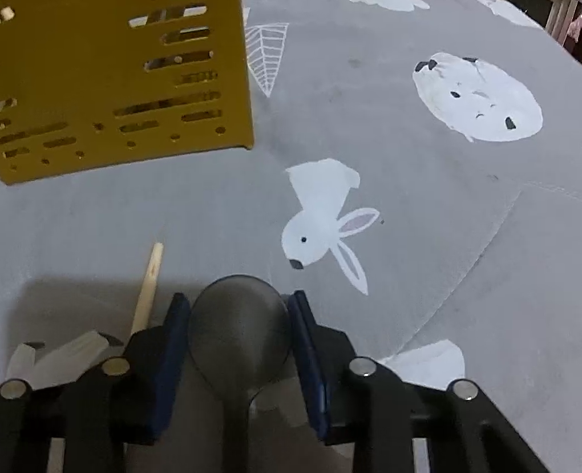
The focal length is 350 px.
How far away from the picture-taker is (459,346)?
0.398ft

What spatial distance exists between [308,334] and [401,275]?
0.180 ft

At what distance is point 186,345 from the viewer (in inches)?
4.35

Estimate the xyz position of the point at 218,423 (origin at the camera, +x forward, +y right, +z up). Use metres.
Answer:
(0.105, -0.022, -0.064)

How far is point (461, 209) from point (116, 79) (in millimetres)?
164

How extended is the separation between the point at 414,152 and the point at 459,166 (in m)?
0.026

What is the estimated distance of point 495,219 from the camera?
150 millimetres

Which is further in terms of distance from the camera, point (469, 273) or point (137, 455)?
point (469, 273)

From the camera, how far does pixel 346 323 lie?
12.5 centimetres

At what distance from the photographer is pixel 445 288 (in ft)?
0.436

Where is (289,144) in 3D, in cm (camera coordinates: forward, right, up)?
(16.9, 0.0, 4.5)

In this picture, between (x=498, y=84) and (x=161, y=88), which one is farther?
(x=498, y=84)

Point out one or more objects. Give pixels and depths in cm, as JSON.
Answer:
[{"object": "loose wooden chopstick", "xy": [148, 286], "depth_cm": 12.7}, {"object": "black spoon", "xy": [239, 337], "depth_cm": 11.3}]

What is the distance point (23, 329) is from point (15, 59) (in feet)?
0.379

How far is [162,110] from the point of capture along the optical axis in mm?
141

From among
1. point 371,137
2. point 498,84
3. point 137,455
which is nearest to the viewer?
point 137,455

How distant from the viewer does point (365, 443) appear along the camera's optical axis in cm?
6.0

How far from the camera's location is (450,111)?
0.614ft
